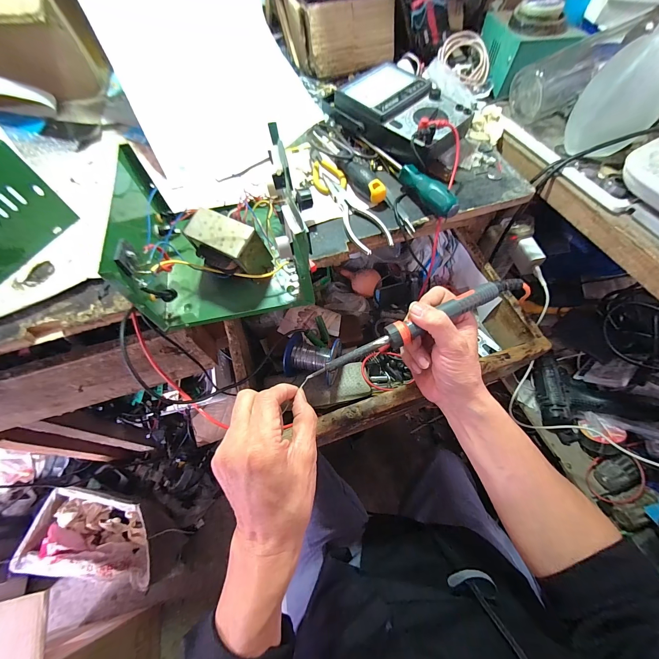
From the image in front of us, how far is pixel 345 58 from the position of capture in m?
0.49

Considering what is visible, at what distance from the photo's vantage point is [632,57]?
1.073 feet

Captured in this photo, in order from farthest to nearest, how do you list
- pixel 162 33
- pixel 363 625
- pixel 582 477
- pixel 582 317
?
1. pixel 582 317
2. pixel 582 477
3. pixel 162 33
4. pixel 363 625

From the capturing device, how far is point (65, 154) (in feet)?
1.45

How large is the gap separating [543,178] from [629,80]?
11.2 cm

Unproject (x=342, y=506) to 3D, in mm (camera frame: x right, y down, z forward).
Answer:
(23, 313, 526)

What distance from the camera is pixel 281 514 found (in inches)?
8.86

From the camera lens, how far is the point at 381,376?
1.545ft

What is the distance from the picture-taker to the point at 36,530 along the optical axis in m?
0.75

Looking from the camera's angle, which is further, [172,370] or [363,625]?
[172,370]

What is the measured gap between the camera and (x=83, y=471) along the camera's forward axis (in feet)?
3.11

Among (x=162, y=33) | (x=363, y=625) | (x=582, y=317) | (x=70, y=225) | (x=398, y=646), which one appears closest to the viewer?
(x=398, y=646)

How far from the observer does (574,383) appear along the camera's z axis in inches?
23.41

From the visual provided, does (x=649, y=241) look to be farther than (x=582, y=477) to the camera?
No

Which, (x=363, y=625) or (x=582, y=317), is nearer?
(x=363, y=625)

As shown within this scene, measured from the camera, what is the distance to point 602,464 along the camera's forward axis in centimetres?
55.5

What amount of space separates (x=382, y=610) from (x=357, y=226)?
0.45 meters

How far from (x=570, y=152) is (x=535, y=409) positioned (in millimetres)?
473

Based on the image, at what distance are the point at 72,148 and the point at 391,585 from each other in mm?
754

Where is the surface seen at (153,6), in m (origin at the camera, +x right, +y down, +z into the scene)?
(-0.248, -0.454, 0.419)

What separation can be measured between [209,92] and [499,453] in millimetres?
613

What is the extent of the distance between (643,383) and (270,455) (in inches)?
27.77

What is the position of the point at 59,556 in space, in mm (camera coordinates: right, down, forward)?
(-656, 553, 723)
